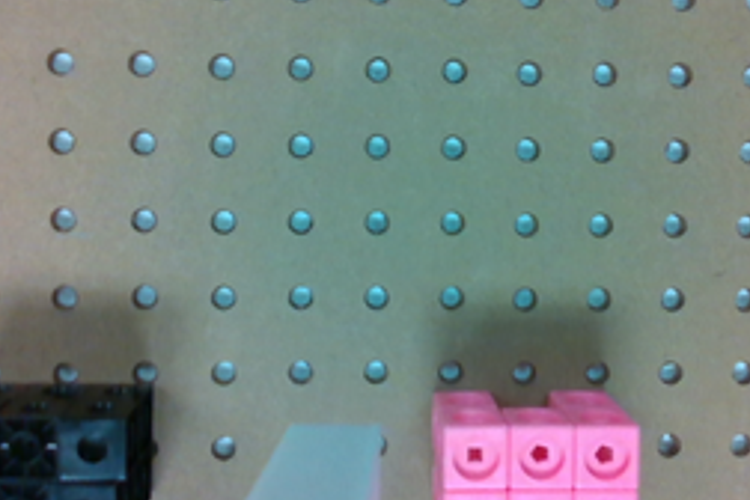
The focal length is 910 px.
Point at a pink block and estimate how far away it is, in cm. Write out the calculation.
Position in the image: (540, 433)
Edge pixels: (538, 409), (538, 489)
Span in pixels = 489 - 409 = 80 px
True span ≈ 2.4 cm
Depth = focal length × true span / span in pixels = 910 × 2.4 / 80 = 27.3 cm
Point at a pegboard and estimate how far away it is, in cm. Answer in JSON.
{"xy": [245, 84], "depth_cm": 29.9}
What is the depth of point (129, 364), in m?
0.303
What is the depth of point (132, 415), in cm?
27.4
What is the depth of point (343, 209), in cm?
30.3
